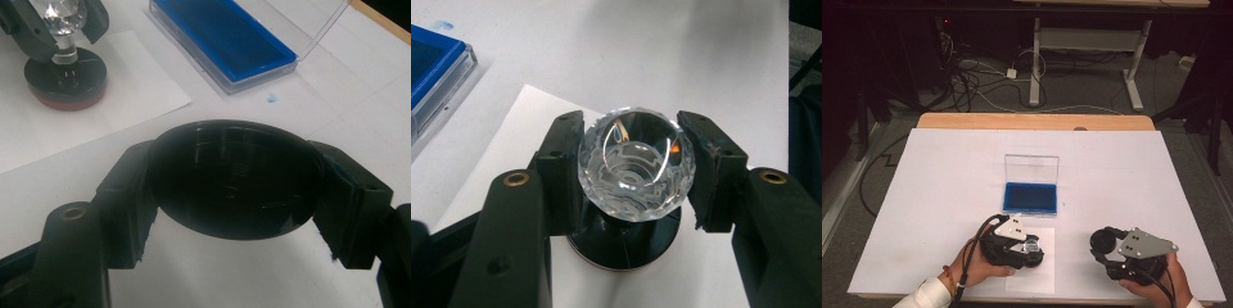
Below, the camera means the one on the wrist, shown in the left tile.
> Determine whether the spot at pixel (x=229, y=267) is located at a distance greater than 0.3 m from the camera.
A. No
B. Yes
A.
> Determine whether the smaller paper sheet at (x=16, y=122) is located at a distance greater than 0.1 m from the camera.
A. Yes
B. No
A.
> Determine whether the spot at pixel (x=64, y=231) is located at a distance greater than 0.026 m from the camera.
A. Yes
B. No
A.
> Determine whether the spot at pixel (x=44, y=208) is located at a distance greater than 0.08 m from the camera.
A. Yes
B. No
A.
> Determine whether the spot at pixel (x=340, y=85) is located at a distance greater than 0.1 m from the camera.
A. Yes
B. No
A.
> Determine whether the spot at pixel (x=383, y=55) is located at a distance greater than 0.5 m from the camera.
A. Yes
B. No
B.
